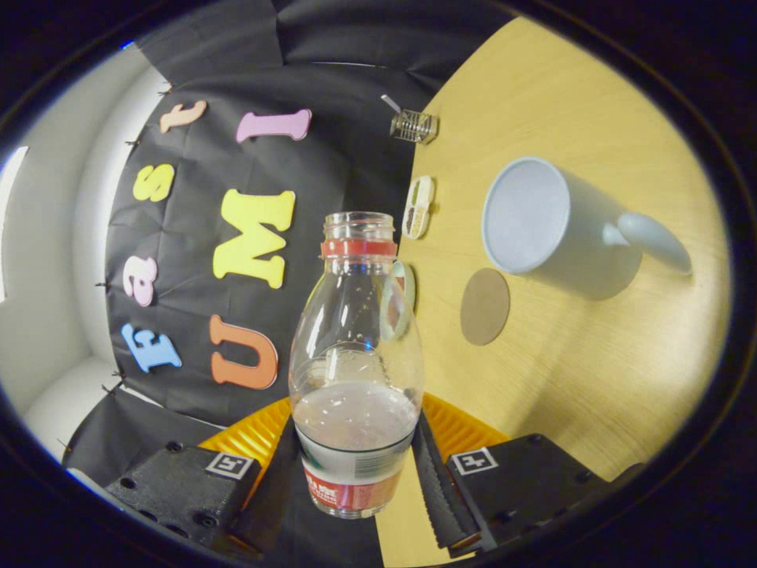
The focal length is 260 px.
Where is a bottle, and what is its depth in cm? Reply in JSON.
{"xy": [356, 371], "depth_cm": 9.2}
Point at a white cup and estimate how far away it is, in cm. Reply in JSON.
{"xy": [563, 237], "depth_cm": 7.9}
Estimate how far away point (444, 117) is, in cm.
42.9
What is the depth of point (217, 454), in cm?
6.4
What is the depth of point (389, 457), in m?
0.09
